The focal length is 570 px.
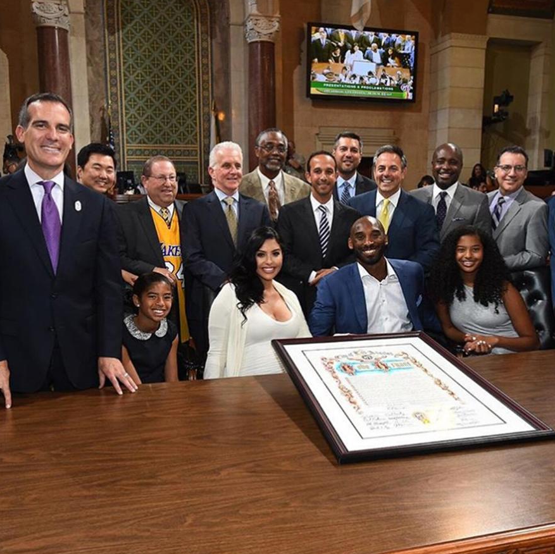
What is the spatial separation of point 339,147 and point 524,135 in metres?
8.57

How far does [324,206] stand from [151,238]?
1085mm

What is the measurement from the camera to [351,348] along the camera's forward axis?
1849 millimetres

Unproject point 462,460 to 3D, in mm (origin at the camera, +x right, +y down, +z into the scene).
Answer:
(417, 415, 1281)

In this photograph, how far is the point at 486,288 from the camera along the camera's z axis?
2.93 meters

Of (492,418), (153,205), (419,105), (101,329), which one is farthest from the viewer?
(419,105)

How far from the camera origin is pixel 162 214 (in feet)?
11.4

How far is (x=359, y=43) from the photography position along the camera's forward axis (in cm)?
959

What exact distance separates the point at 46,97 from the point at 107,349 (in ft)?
2.94

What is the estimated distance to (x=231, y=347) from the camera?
262cm

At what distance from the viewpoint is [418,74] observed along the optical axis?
10559 millimetres

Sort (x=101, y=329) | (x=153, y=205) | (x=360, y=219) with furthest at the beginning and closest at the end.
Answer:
1. (x=153, y=205)
2. (x=360, y=219)
3. (x=101, y=329)

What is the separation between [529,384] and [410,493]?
835mm

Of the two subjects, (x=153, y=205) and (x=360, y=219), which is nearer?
(x=360, y=219)

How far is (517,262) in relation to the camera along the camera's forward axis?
331cm

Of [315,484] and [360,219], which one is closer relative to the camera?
[315,484]

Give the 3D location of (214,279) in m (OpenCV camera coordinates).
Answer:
(-0.35, 0.01, 3.21)

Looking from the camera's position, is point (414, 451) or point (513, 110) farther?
point (513, 110)

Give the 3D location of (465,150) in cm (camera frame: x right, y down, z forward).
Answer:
(341, -230, 1039)

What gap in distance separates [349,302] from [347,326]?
0.12 m

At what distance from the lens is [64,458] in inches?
51.4

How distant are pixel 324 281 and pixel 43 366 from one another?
4.63ft

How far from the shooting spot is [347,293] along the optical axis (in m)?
2.82
